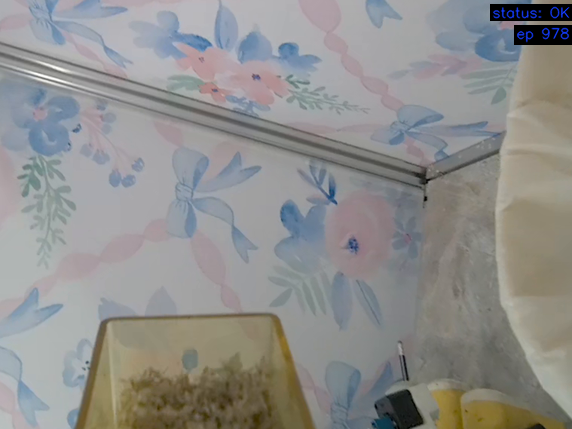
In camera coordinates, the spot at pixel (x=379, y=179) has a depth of 94 cm.
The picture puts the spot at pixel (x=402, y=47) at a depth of 61 cm.
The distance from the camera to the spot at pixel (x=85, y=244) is 74 cm.
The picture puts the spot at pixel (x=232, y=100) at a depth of 80 cm.
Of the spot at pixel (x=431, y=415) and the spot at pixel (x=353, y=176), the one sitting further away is the spot at pixel (x=353, y=176).
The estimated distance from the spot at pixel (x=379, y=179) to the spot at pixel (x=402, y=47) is 35 cm.
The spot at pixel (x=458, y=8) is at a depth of 54 cm.
